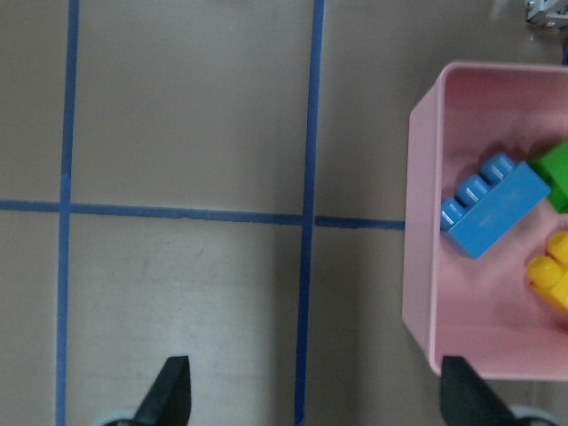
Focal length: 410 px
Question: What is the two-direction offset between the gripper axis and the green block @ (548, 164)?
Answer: It's 22.5cm right and 7.8cm up in the gripper's frame.

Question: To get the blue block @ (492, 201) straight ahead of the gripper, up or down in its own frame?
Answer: For pointing at the blue block @ (492, 201), the required vertical shift in the gripper's own frame is up.

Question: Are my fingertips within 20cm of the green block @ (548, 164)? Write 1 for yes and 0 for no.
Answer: 0

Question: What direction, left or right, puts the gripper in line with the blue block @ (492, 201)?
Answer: Right, no doubt.

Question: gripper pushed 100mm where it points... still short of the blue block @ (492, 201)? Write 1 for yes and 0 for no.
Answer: 1

